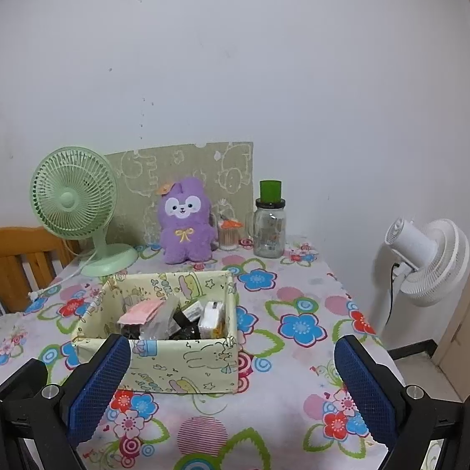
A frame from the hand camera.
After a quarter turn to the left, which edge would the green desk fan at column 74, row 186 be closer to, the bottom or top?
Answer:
Bottom.
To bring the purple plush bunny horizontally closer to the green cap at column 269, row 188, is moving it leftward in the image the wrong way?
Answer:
Yes.
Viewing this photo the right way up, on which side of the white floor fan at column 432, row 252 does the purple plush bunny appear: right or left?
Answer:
Left.
